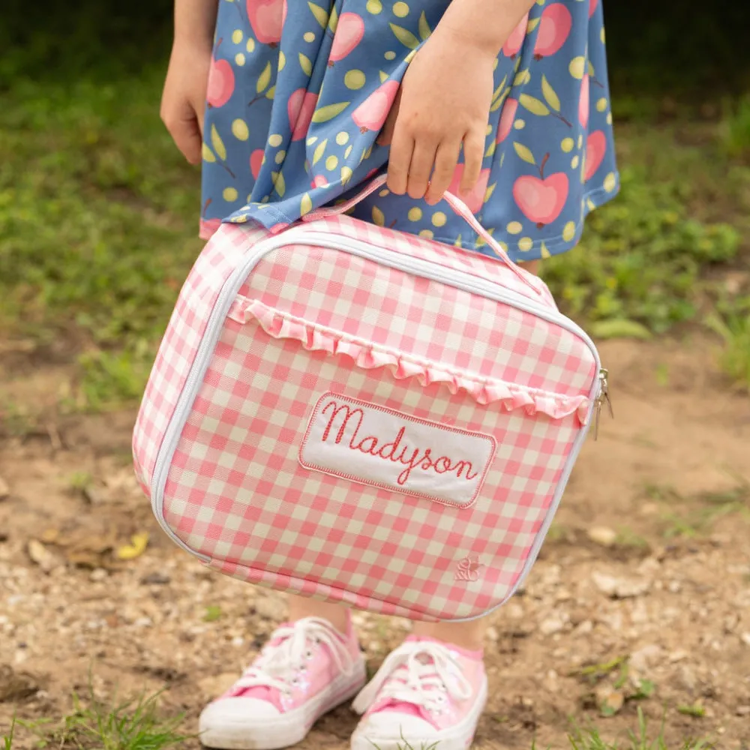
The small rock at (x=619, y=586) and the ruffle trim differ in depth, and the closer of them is the ruffle trim.
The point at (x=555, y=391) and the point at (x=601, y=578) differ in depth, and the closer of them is the point at (x=555, y=391).
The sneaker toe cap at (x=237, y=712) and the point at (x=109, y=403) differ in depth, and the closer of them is the sneaker toe cap at (x=237, y=712).
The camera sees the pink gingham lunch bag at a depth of 38.5 inches.
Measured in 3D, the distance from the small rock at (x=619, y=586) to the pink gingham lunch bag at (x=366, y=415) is 17.2 inches.
